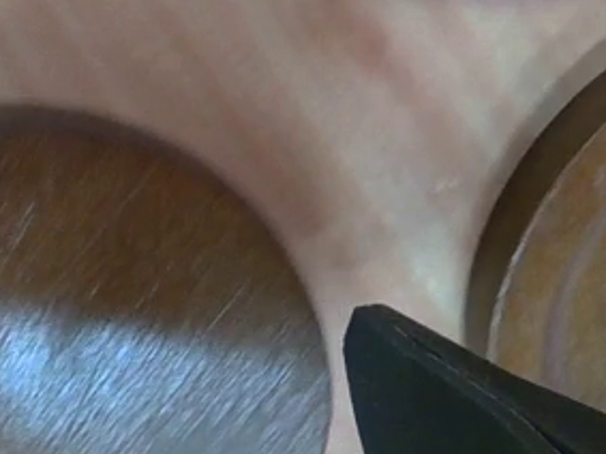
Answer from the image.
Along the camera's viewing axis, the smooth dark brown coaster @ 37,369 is 15.2 centimetres out.
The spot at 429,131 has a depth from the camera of 16.3 centimetres.
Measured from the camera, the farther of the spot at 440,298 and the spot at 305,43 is the spot at 440,298.
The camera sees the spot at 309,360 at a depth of 16.4 centimetres.
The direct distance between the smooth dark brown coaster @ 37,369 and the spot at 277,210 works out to 4.9 centimetres.
